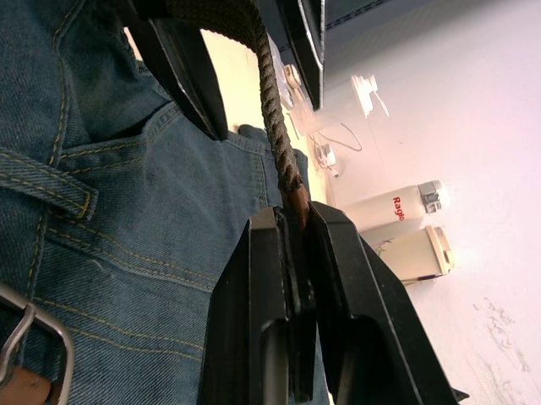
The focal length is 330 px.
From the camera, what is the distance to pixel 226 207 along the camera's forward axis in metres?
0.286

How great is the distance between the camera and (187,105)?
134mm

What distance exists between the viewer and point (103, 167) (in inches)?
6.39

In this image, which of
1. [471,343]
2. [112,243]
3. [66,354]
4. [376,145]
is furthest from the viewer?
[376,145]

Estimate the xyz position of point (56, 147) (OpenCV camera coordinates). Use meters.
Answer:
(-0.089, -0.021, 0.136)

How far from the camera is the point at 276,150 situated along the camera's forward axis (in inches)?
3.57

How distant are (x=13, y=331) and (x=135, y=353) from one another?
6.0 centimetres

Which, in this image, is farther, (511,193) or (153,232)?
(511,193)

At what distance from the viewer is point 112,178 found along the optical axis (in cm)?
16.7

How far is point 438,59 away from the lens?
2.802 feet

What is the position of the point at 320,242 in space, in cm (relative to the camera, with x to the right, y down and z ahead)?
(1.0, 0.9, 7.0)

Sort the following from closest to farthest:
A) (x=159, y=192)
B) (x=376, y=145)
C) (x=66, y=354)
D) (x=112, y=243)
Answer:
1. (x=66, y=354)
2. (x=112, y=243)
3. (x=159, y=192)
4. (x=376, y=145)

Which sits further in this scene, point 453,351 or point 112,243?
point 453,351

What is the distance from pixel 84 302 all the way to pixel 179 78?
9.8 centimetres

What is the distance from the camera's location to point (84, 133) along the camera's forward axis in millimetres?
156

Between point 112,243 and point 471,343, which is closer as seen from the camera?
point 112,243

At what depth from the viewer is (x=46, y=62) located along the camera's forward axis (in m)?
0.141

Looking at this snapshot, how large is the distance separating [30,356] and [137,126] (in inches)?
5.11

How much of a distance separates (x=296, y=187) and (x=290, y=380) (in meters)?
0.043

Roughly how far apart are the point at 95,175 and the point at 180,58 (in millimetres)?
72

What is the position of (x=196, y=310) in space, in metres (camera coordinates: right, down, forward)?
(-0.046, 0.068, 0.205)

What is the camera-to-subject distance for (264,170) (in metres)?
0.358

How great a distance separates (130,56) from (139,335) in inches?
6.22
